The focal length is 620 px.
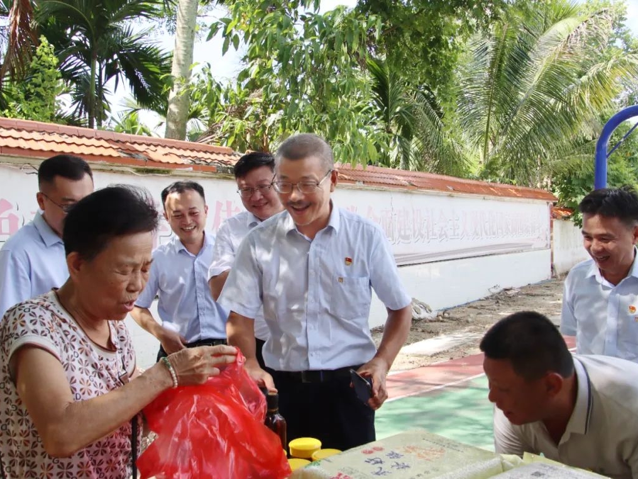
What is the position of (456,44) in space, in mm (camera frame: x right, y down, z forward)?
(2280, -3229, 10204)

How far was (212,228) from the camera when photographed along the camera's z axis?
639 centimetres

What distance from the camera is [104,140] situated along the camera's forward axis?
5.84 meters

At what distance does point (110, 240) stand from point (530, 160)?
15.7 metres

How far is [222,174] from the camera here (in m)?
6.53

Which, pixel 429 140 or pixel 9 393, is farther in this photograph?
pixel 429 140

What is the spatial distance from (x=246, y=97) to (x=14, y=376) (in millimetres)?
6082

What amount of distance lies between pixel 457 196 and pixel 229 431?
10241 mm

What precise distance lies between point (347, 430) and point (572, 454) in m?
0.84

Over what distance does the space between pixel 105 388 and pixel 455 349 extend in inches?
267

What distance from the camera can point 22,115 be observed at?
31.1 feet

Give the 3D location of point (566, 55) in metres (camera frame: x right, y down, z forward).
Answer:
(6.01, -4.48, 14.98)

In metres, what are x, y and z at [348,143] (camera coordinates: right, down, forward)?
(0.29, -0.95, 6.10)

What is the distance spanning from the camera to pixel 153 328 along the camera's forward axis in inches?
125

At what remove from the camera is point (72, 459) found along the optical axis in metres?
1.51

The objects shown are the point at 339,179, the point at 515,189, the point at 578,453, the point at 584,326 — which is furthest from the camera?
the point at 515,189

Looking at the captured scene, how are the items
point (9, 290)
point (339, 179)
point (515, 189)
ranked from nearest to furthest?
1. point (9, 290)
2. point (339, 179)
3. point (515, 189)

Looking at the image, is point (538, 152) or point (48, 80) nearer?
point (48, 80)

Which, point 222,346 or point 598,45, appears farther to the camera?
point 598,45

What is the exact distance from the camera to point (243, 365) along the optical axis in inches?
69.3

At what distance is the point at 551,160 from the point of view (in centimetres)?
1695

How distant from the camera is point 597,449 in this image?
1886mm

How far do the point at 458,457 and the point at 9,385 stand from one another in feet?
3.61
